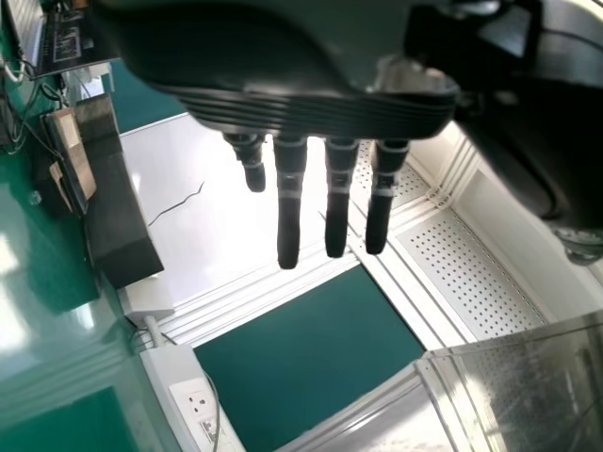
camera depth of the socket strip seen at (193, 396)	59.7 cm
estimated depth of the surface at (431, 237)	97.2 cm
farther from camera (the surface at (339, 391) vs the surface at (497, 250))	the surface at (497, 250)
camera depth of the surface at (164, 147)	106.7 cm
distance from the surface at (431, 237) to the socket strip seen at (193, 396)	71.5 cm
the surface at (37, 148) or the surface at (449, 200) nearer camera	the surface at (37, 148)
